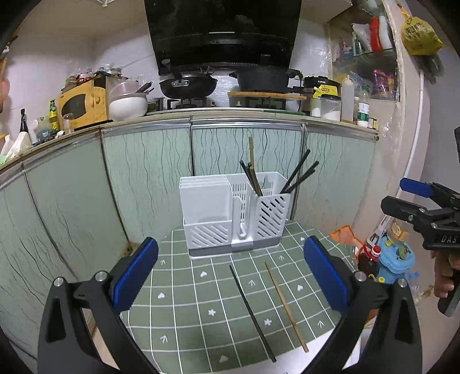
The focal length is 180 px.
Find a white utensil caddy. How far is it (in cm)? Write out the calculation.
Position in the image: (226, 218)
Edge pixels: (183, 217), (289, 210)
Size in pixels = sqrt((289 - 183)^2 + (217 - 210)^2) = 106 px
Actual size ≈ 23.9 cm
Depth = focal length * actual size / size in pixels = 180 * 23.9 / 106 = 40.6 cm
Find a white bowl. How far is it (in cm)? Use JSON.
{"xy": [130, 107], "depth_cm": 59.9}
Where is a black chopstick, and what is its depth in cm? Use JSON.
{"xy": [310, 170], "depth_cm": 33.0}
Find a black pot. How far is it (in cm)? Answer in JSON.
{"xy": [253, 78], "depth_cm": 76.3}
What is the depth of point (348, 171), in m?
0.704
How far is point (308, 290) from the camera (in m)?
0.314
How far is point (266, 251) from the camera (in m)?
0.432
